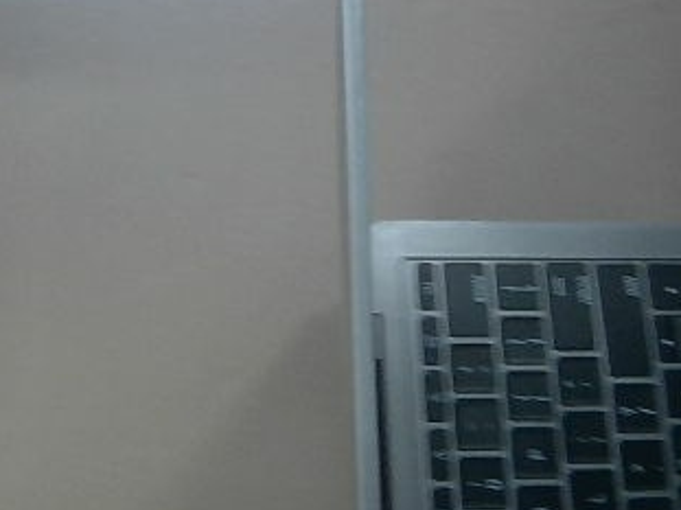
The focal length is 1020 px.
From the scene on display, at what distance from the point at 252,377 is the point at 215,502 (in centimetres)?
4.7

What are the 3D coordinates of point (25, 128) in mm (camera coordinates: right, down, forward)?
(-130, -52, 413)

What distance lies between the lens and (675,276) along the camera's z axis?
0.282 metres

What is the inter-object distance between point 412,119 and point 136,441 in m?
0.166

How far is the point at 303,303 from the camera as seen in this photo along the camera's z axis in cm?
39.2

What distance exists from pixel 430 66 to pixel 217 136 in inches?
3.61

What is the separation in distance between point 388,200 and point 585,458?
0.539 feet

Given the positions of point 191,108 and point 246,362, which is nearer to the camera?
point 246,362

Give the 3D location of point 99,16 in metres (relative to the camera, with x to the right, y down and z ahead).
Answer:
(-0.102, -0.101, 0.427)

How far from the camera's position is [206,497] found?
1.221 feet

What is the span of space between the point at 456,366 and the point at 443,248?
0.108ft

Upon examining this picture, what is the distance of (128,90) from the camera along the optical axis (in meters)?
0.418

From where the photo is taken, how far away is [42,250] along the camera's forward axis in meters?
0.399

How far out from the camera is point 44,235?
40.0cm

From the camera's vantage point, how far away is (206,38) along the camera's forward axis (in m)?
0.424

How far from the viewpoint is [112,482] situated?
37.4 cm

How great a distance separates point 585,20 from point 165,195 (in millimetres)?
187

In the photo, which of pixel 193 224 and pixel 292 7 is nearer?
pixel 193 224

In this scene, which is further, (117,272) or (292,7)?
(292,7)

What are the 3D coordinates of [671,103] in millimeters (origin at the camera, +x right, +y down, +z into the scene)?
(132, -61, 413)

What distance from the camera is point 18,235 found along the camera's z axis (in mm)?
400
